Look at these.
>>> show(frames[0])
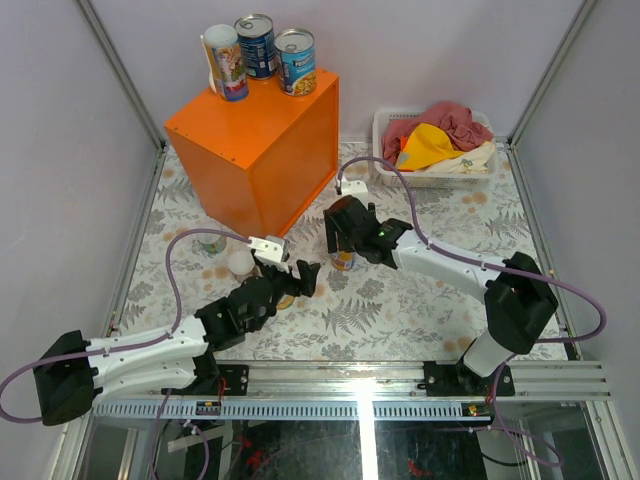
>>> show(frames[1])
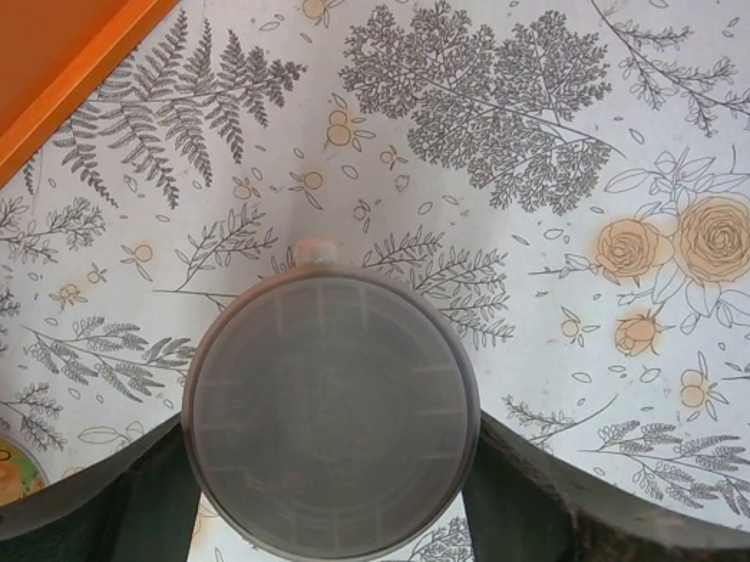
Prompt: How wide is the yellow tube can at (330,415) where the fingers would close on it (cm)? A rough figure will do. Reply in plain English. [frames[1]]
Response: Close to 7 cm.

